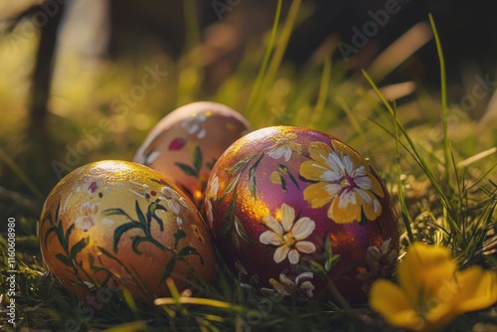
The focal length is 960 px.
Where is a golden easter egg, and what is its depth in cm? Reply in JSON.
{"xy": [301, 214], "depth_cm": 23.0}
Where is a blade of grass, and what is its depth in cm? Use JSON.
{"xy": [442, 92], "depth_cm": 26.9}
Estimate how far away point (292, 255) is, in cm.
23.2
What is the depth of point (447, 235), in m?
0.250
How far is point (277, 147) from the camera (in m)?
0.240
